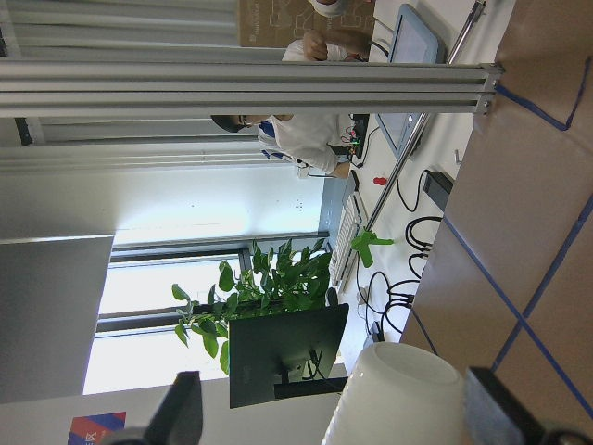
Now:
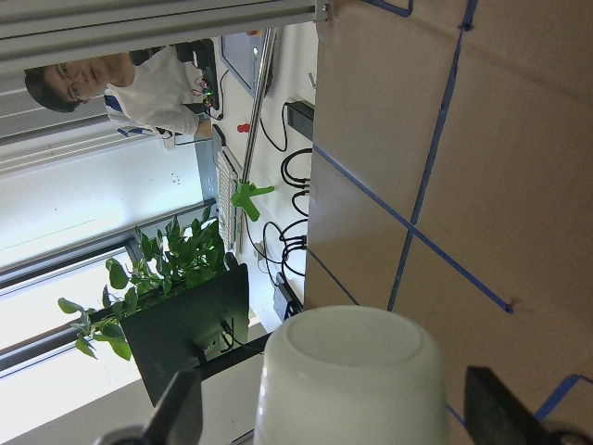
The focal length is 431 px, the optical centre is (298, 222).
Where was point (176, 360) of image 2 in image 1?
[263, 371]
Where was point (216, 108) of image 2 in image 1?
[358, 157]
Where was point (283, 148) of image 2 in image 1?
[412, 209]
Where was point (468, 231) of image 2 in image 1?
[579, 340]
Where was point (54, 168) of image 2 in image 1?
[202, 171]
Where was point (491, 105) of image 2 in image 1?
out of view
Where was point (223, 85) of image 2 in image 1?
[371, 139]
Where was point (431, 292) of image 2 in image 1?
[527, 388]
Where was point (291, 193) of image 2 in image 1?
[409, 252]
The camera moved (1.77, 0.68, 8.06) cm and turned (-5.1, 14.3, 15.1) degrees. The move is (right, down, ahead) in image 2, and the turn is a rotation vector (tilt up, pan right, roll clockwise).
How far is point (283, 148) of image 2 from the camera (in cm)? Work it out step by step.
Same point in image 1: (412, 209)
Lens distortion: small
With the camera's turn undone = (412, 209) rotated by (5.1, -14.3, -15.1) degrees = (291, 157)
Parallax in y = 157 - 148 = 9 px, too small to triangulate
Estimated depth ≈ 97.9 cm
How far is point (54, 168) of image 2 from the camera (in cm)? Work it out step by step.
Same point in image 1: (202, 171)
Lens distortion: small
With the camera's turn undone = (202, 171) rotated by (5.1, -14.3, -15.1) degrees = (62, 170)
Parallax in x = 62 - 54 = 8 px, too small to triangulate
Estimated depth ≈ 335.3 cm
